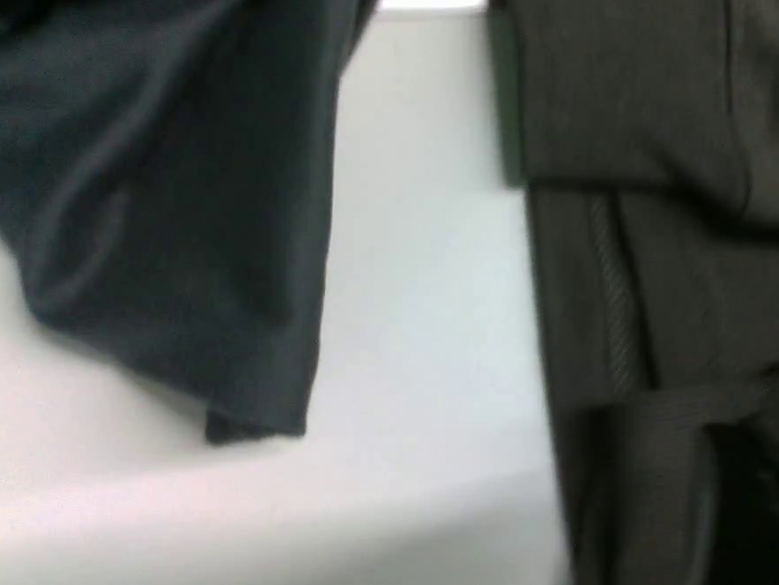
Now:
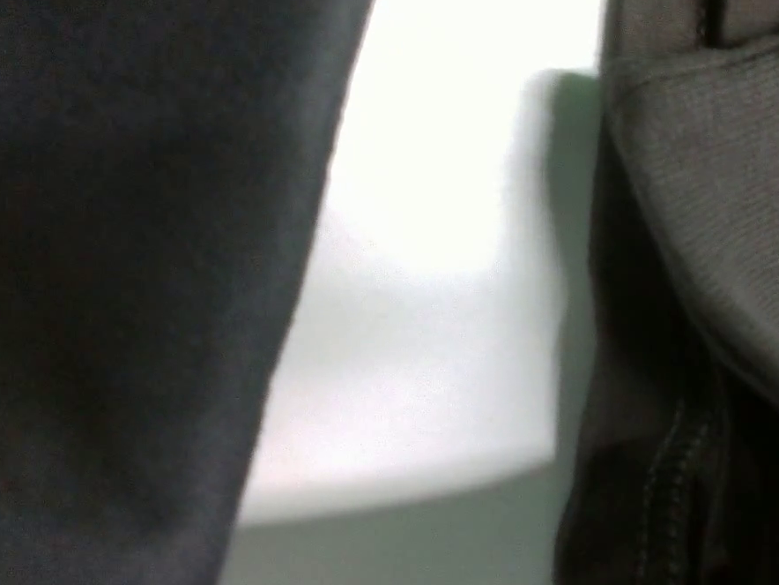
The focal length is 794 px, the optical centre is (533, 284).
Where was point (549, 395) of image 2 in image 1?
[519, 276]
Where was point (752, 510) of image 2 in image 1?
on the gripper
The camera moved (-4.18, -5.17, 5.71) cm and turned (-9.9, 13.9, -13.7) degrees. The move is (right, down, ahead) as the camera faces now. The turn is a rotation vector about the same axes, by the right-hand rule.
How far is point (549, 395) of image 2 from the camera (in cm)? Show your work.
Match in image 1: (519, 276)
Lens distortion: small
With the camera's turn undone = (519, 276) rotated by (9.9, -13.9, 13.7) degrees = (340, 108)
Shift in y = 108 - 395 = -287 px
Pixels from centre = 108 - 284 = -176 px
Depth = (focal length × move down - pixels from centre × move ahead) / shift = (794 × (-5.17) - (-176) × 5.71) / (-287) = (-4104.98 - (-1004.96)) / (-287) = -3100.02 / (-287) = 10.8 cm
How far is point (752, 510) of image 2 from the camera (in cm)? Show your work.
Match in image 1: it moves with the camera, so can't triangulate
Estimated depth ≈ 10.0 cm
